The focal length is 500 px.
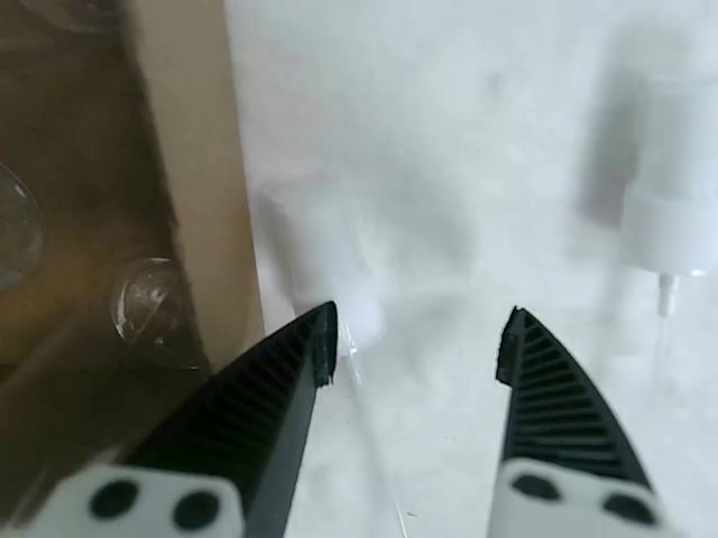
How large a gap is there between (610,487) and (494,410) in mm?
99

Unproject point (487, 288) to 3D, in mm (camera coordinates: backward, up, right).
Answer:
(-152, -6, 35)

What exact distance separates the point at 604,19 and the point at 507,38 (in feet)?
0.071

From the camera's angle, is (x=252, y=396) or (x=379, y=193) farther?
(x=379, y=193)

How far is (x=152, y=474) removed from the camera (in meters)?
0.077

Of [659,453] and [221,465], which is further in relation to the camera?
[659,453]

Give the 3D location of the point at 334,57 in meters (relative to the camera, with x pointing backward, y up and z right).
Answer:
(-0.124, 0.052, -0.008)

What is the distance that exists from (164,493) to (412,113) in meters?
0.100

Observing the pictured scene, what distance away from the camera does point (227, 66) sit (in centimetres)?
12.2

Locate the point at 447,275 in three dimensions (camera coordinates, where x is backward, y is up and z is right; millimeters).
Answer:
(-151, -2, 23)

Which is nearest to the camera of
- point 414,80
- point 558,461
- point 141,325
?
point 558,461

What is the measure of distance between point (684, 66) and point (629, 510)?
0.101 metres

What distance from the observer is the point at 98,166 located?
136 millimetres

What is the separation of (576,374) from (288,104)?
0.305ft

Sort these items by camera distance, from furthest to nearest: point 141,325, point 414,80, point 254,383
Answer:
point 141,325 > point 414,80 > point 254,383

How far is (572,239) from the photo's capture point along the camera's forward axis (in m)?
0.143

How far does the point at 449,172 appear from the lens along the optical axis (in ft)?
0.445

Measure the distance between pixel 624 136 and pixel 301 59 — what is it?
0.083 m

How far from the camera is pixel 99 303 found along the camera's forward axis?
0.513ft

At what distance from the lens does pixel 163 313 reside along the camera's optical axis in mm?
157

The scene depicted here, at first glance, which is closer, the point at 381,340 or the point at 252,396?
the point at 252,396

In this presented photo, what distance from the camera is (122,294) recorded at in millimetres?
154

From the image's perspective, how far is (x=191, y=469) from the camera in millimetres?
83
